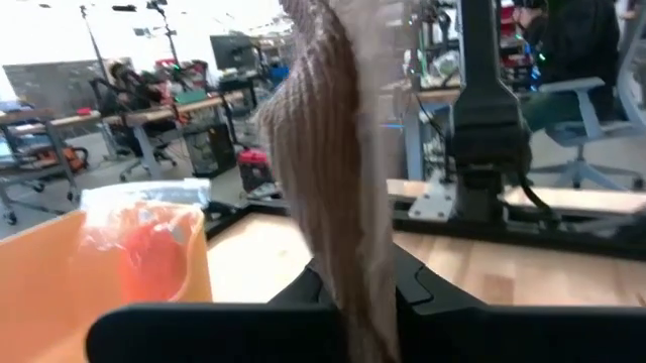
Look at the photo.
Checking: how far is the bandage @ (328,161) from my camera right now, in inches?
Depth: 2.4 inches.
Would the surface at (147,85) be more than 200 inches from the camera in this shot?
No.
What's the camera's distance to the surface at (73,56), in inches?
144.5 inches from the camera.
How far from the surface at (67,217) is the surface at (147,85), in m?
Somewhere around 3.463 metres.
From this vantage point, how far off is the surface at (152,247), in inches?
12.1 inches, roughly.
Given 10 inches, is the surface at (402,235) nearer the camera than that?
No.
